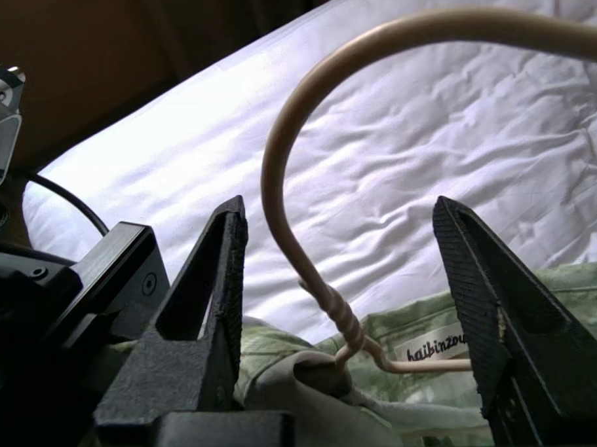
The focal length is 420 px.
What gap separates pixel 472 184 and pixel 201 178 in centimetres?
36.8

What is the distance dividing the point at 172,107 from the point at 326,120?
23.9 cm

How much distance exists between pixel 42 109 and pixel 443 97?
49.06 inches

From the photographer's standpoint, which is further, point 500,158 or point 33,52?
point 33,52

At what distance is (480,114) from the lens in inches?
23.68

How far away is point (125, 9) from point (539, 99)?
1209 millimetres

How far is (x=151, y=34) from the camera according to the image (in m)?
1.391

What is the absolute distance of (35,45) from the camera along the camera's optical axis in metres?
1.196

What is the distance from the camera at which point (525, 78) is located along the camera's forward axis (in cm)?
61.8

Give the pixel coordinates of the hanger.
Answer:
[308, 263]

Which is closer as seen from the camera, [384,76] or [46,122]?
[384,76]

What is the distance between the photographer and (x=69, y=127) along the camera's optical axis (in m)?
1.429

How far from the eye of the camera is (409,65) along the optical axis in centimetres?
65.9

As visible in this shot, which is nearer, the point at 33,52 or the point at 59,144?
the point at 33,52

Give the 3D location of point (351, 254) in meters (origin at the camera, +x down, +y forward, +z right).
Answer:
(0.038, 0.527, 0.066)

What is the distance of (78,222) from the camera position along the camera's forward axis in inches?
23.85

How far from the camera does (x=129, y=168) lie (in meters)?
0.613

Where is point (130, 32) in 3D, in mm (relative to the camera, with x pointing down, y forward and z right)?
(-604, 1345, -532)
